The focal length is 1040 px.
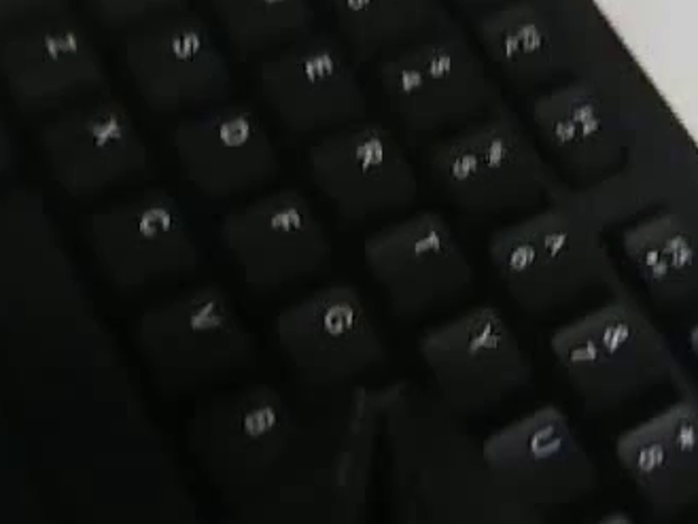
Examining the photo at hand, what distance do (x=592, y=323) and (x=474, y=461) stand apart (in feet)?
0.256

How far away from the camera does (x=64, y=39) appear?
182 millimetres

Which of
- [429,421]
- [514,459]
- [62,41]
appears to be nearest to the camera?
[429,421]

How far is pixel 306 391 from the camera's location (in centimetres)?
16.4

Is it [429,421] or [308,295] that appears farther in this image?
[308,295]

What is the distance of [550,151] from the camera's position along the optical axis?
0.180 m

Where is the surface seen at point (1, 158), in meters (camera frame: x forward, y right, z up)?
(0.174, -0.058, 0.017)

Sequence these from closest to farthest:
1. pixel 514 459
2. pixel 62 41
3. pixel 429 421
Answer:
pixel 429 421 → pixel 514 459 → pixel 62 41

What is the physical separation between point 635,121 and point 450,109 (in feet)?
0.111

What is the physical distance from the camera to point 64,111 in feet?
0.584

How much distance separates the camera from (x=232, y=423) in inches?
6.36

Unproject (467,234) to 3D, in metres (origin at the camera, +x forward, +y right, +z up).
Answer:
(0.175, 0.020, 0.005)

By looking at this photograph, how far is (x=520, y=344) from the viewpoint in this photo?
0.555ft

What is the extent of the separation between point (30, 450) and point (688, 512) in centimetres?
10.0

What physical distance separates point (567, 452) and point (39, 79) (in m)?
0.107

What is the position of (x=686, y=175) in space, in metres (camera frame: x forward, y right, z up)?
(0.183, 0.059, 0.015)

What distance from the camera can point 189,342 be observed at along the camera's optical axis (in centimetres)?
16.5

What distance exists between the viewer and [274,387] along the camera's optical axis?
0.165 metres

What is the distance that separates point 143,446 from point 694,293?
0.092 metres

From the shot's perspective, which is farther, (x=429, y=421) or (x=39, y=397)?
(x=39, y=397)

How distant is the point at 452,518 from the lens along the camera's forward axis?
0.085 meters

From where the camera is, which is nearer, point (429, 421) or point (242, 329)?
point (429, 421)

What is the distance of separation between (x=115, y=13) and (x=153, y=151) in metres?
0.027
